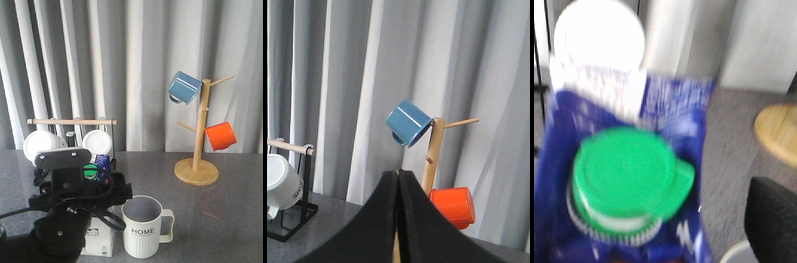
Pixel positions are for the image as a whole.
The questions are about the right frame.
Prompt: how wide the green cap at (628, 181) is (cm)?
Response: 3.4 centimeters

Prompt: From where this photo was taken, how far away is the milk at (624, 195) (cm)?
Response: 9.5 centimeters

